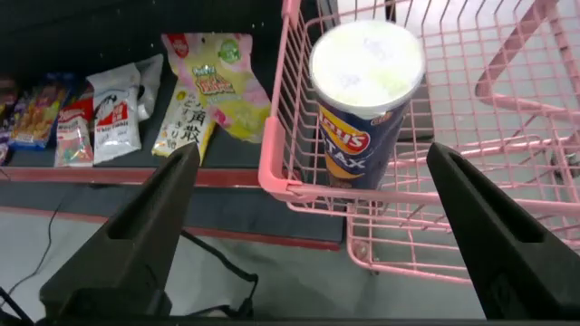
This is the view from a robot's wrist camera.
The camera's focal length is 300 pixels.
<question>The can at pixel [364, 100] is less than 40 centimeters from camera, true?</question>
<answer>yes</answer>
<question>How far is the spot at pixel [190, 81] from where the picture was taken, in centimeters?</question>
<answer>about 48.5 centimeters</answer>
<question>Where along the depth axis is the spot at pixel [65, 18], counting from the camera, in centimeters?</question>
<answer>about 66.7 centimeters</answer>
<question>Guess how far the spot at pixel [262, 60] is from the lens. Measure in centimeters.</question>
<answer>about 63.8 centimeters</answer>
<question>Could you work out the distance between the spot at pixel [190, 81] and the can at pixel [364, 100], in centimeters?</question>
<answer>about 38.7 centimeters</answer>
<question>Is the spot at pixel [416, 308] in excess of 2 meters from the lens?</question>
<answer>no</answer>
